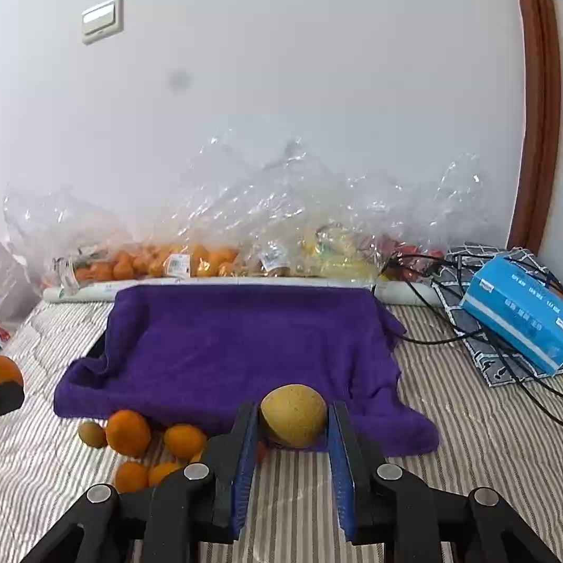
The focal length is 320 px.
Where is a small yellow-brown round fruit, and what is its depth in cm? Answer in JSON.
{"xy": [293, 415], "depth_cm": 11.4}
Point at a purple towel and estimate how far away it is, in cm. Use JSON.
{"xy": [245, 349], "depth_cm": 37.3}
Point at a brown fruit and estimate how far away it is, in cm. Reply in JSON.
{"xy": [91, 433], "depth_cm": 26.0}
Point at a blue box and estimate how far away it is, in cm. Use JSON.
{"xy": [523, 321], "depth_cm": 30.6}
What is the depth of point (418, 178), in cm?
49.8
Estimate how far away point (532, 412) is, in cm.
27.5
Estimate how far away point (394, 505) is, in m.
0.065
